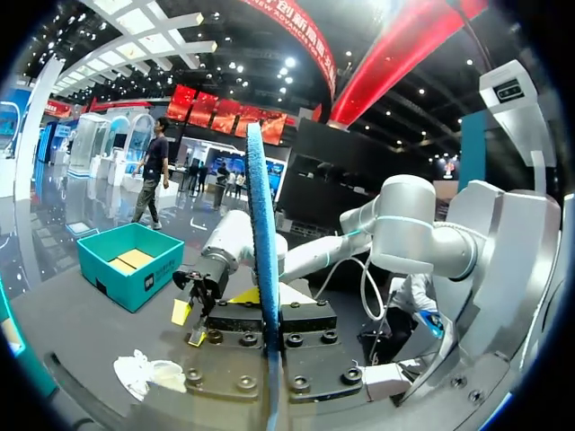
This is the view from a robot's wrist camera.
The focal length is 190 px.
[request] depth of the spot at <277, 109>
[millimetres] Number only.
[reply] 6411
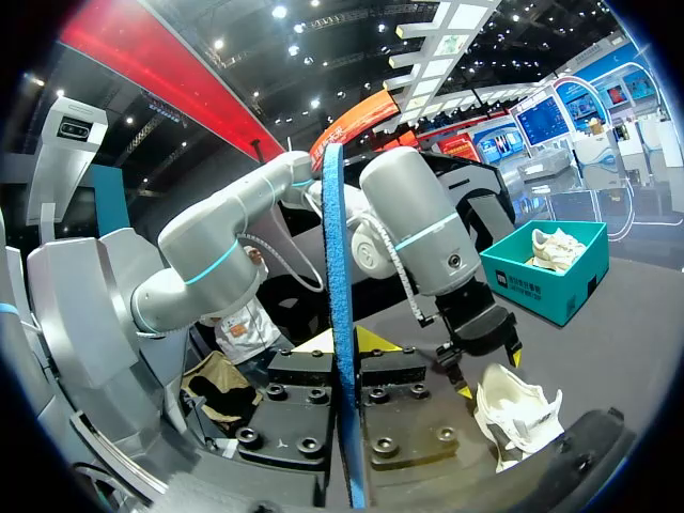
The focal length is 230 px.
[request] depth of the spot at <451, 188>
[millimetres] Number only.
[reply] 2496
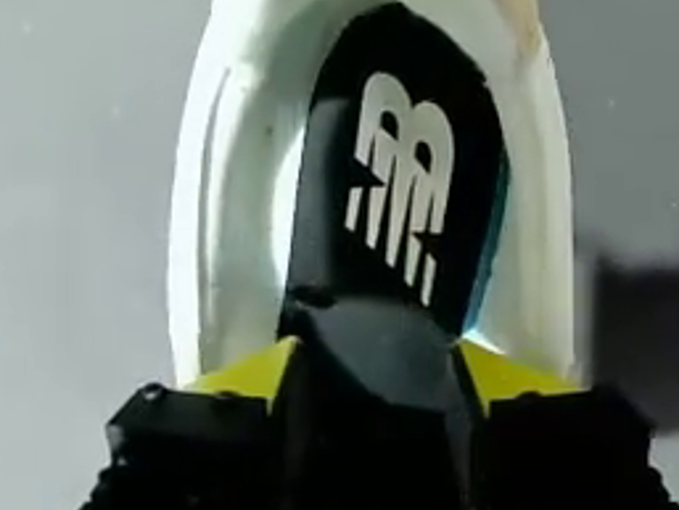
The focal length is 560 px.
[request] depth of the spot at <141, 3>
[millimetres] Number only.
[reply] 183
